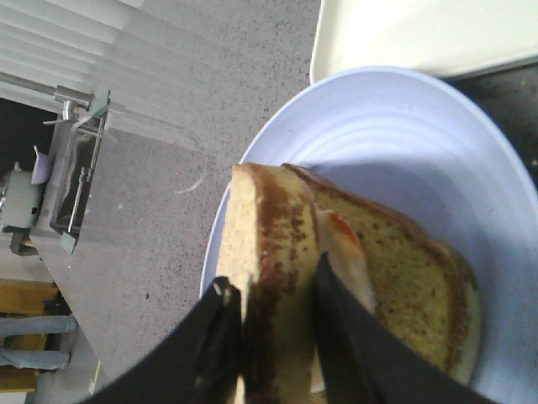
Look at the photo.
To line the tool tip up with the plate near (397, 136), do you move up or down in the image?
Up.
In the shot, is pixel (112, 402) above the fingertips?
Nope.
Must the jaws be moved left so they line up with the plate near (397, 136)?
Nope.
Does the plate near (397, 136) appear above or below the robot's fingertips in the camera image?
Above.
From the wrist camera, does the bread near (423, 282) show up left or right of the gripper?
Right.
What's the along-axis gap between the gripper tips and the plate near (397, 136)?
About 10.0cm.
